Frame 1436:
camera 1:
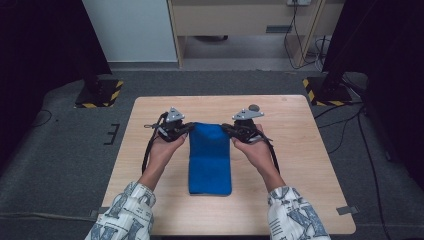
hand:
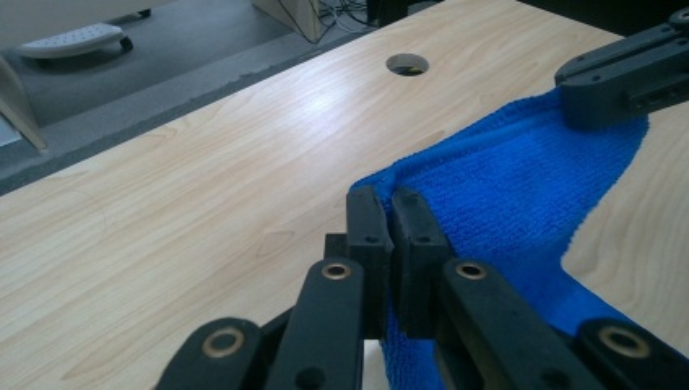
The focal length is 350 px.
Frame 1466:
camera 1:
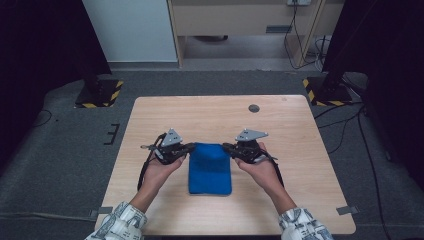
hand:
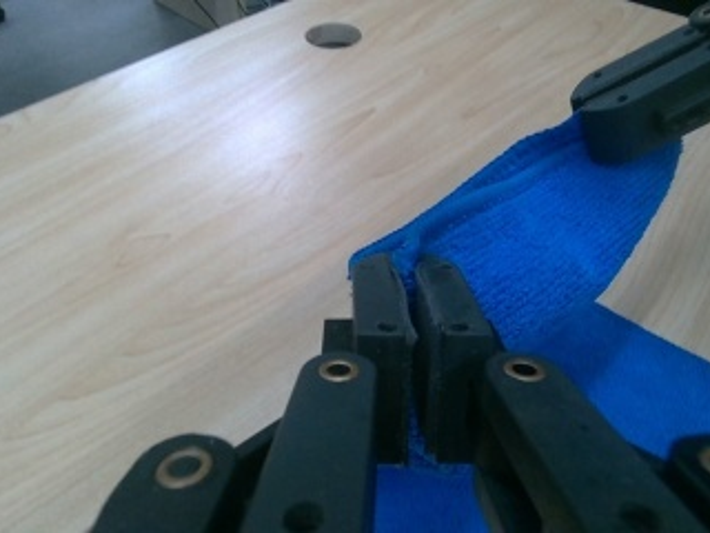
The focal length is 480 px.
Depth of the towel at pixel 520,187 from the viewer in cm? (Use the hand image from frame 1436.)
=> 13.2 cm
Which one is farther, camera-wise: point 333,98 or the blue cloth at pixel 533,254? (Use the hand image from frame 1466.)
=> point 333,98
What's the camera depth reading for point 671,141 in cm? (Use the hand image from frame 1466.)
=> 14.8 cm
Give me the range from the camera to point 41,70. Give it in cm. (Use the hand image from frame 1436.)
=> 149.7 cm
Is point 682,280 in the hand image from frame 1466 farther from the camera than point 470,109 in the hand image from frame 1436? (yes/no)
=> no
